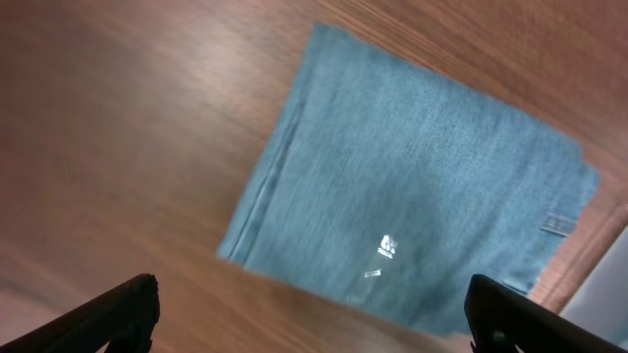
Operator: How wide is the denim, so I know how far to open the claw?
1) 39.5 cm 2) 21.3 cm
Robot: 2)
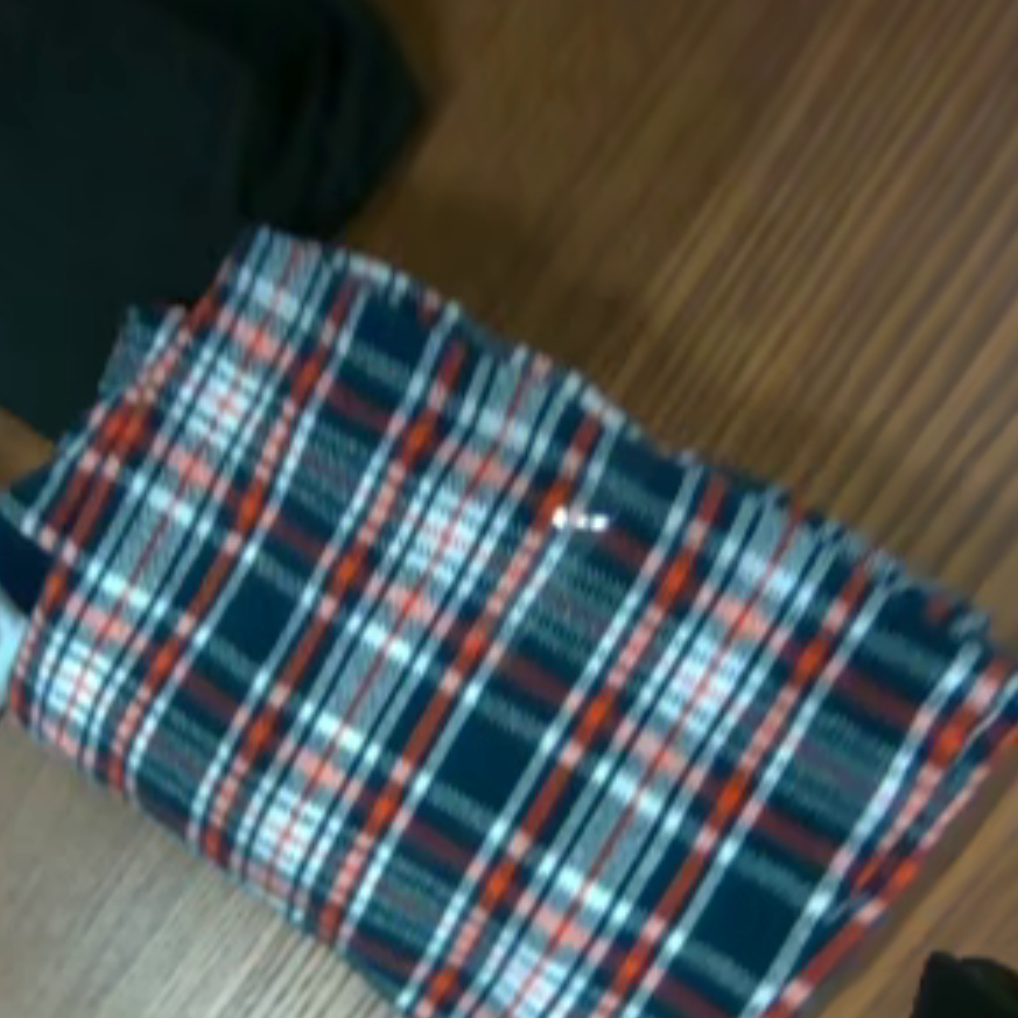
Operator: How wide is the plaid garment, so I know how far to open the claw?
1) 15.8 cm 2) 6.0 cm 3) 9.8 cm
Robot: 1)
